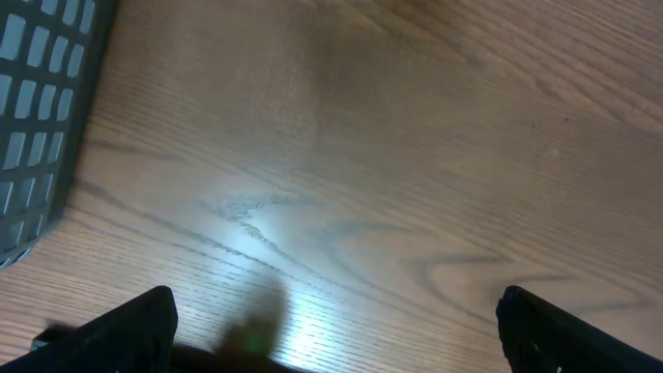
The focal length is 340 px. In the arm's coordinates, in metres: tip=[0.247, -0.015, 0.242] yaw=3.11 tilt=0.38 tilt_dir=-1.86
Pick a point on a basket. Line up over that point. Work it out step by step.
Basket: pixel (36, 115)
Going straight down, the gripper lands at: (306, 197)
Offset right in the image ≈ -0.195 m
Offset up in the image ≈ 0.069 m
Image right, in the arm's axes = (cos(yaw), sin(yaw)) = (cos(3.11), sin(3.11)) = (-1.000, 0.032)
Image up, in the arm's axes = (-sin(yaw), cos(yaw)) = (-0.032, -1.000)
Move = offset right · image right + offset up · image up = -0.195 · (-1.000, 0.032) + 0.069 · (-0.032, -1.000) = (0.193, -0.075) m
Target = tip + move = (0.247, -0.015) + (0.193, -0.075) = (0.440, -0.090) m
Length of the move = √(0.193² + (-0.075)²) = 0.207 m
Lined up already (within 0.02 m)? 0.207 ≥ 0.02, so no
